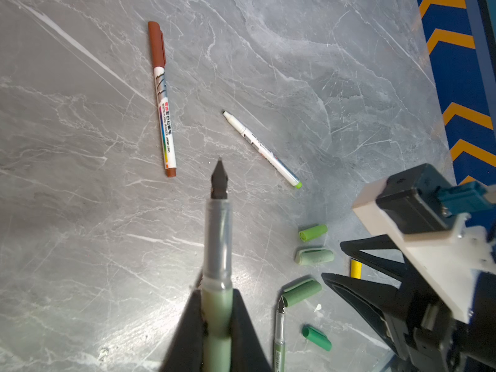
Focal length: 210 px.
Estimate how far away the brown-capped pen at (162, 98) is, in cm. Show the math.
Real size ≈ 14.1 cm
Endpoints: (154, 21), (172, 177)
Size in pixels = sqrt((172 - 154)^2 + (177 - 21)^2) = 157 px
Distance from the camera = focal length * real size / size in pixels = 210 * 14.1 / 157 = 18.9 cm
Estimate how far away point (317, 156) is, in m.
0.292
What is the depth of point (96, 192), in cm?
18.0
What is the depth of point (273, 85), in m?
0.270
